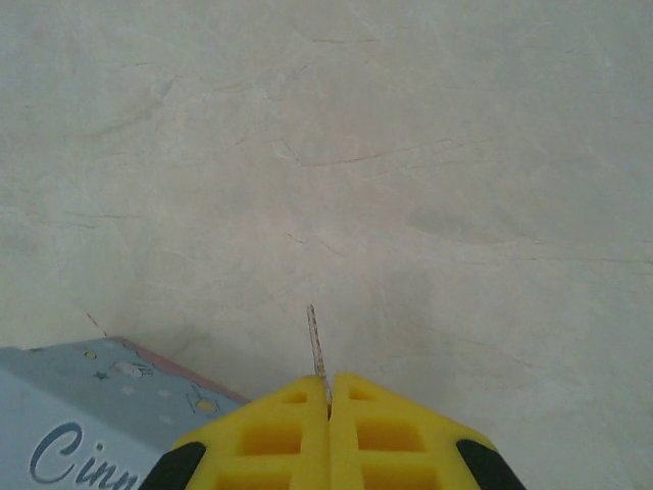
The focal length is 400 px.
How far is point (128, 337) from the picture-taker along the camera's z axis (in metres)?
0.21

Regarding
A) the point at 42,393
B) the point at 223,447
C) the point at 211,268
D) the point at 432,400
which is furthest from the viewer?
the point at 211,268

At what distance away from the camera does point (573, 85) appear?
0.19 meters

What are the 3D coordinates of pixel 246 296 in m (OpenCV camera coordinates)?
(-0.038, 0.026, 0.205)

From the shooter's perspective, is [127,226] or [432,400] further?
[127,226]

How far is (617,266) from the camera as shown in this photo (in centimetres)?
17.6

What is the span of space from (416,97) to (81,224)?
0.648ft

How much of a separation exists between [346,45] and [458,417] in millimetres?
193

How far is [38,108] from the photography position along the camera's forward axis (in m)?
0.24

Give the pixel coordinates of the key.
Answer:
[317, 342]

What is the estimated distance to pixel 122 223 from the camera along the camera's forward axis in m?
0.22

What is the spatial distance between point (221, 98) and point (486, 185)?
0.15 metres

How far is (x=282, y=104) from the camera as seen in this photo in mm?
214

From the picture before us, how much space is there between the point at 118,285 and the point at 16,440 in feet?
0.31

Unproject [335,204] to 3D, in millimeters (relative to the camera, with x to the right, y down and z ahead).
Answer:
(7, -21, 202)

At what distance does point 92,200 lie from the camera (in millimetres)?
228

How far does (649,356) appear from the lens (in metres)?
0.17

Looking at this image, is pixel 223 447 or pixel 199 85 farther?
pixel 199 85
